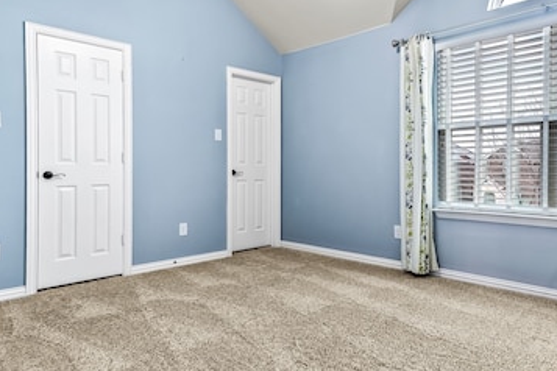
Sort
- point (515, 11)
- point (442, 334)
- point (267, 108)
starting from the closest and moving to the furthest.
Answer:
point (442, 334)
point (515, 11)
point (267, 108)

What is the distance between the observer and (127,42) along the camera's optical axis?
4075 mm

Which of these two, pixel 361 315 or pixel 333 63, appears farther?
pixel 333 63

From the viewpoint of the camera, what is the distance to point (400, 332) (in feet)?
8.09

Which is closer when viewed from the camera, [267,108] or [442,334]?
[442,334]

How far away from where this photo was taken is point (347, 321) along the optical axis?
2.68 metres

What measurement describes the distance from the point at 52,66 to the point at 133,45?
27.9 inches

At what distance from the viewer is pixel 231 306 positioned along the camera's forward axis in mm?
3110

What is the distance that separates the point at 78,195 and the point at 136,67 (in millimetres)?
1257

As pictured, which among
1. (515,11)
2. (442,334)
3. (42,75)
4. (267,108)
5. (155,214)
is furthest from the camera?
(267,108)

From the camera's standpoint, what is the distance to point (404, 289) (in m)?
3.31

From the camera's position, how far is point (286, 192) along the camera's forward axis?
522 centimetres

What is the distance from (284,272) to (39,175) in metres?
2.14

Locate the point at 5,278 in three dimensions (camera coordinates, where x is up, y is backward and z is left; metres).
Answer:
(-0.68, -3.55, 1.97)

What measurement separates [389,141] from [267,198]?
71.2 inches

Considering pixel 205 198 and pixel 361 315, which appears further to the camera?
pixel 205 198

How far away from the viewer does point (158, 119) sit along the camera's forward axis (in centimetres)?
430

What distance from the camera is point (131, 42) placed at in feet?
13.5

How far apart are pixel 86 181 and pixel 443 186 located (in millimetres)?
3126

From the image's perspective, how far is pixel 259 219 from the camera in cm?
520

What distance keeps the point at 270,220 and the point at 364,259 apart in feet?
4.64

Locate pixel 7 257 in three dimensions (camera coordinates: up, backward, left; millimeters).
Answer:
(-531, -3558, 1969)

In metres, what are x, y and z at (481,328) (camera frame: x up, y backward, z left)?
(-0.88, -2.46, -1.26)
